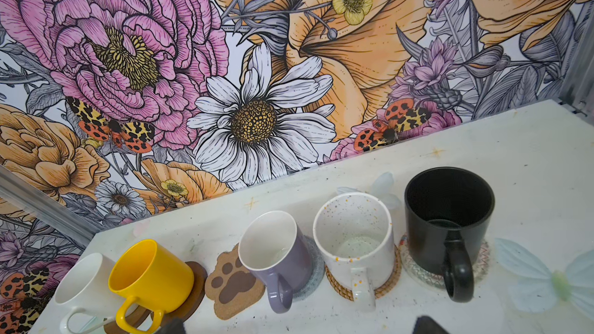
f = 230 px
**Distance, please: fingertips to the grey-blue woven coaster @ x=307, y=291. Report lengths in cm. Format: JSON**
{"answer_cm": 26.0}

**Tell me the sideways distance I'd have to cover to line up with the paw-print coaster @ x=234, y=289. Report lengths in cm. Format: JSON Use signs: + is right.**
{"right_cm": -10.2}

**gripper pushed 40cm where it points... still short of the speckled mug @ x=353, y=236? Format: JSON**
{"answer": false}

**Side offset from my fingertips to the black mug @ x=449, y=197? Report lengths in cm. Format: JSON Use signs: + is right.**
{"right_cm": 18.4}

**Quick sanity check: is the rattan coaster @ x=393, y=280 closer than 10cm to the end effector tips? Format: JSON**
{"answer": false}

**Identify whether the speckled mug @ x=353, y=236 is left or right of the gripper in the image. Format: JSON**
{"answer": "right"}

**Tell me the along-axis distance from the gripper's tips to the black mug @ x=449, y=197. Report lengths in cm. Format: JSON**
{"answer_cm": 18.8}

